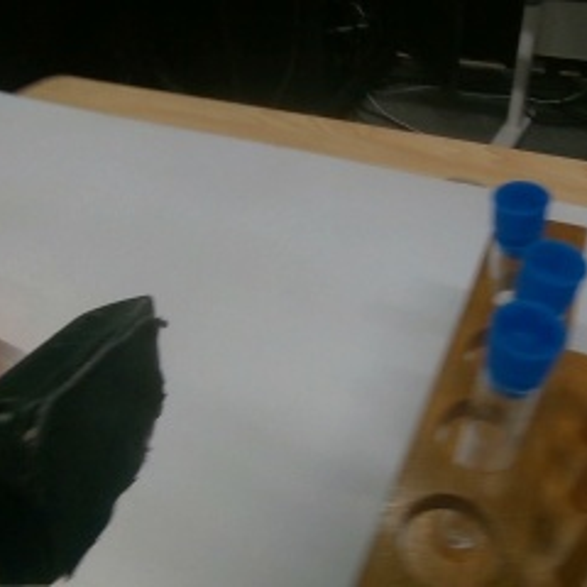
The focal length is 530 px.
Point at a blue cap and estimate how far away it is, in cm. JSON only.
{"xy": [524, 336], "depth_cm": 11.6}
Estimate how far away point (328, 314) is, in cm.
30.0
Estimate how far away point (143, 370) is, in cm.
7.7
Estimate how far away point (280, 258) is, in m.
0.339
